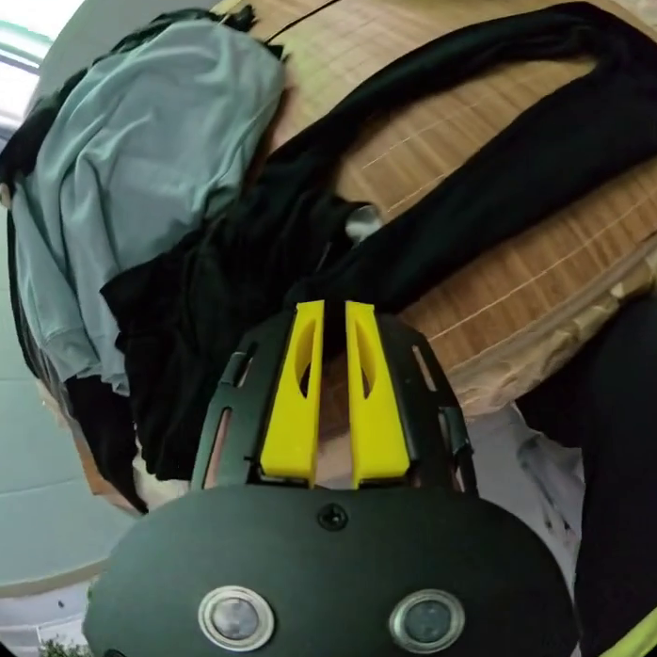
> Find the distance between point (354,244) and the camera.
approx. 254 millimeters
> How do point (499,436) and point (312,115) compare, which is closer to the camera?
point (312,115)
> Checking: how far is point (186,369) from my camera right now?
approx. 286 millimeters
> How far away does point (252,79) sit from the point where this was shot?
approx. 302 millimeters
> Distance of point (239,183) from the lens?
approx. 331 millimeters
> Need depth of point (427,524) from the camera.
approx. 46 millimeters
> Estimate how far point (312,115) lies from point (186,369) in the physical scene.
approx. 396 millimeters
> Distance from point (499,436) to point (354,244)?
approx. 771 millimeters
